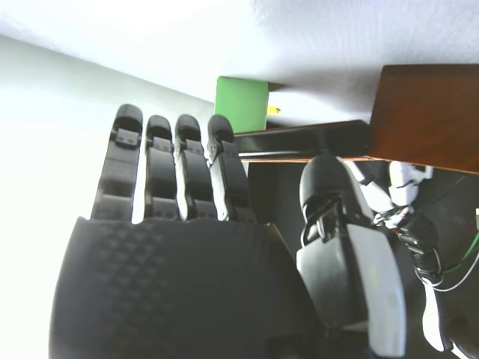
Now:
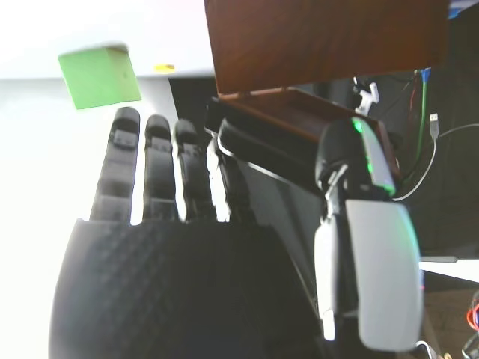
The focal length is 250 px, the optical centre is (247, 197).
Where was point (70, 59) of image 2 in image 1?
[229, 83]
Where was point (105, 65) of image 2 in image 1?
[258, 98]
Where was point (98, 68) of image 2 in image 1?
[251, 98]
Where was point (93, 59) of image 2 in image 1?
[250, 89]
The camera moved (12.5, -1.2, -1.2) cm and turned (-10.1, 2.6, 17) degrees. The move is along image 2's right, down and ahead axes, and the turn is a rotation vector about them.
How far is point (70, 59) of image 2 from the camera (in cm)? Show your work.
In image 1: (229, 83)
Lens distortion: too large to triangulate
Depth by eye ~ 28.4 cm
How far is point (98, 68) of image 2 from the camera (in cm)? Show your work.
In image 1: (251, 98)
Lens distortion: small
Without the rotation = (251, 98) rotated by (10.1, -2.6, -17) degrees = (201, 48)
Parallax in x = 201 - 98 = 103 px
Pixels from centre = 201 - 247 = -46 px
Depth = (focal length * move right - pixels from centre * move ahead) / parallax = (250 * 12.5 - (-46) * (-1.2)) / 103 = (3125 - 55.2) / 103 = 3069.8 / 103 = 29.8 cm
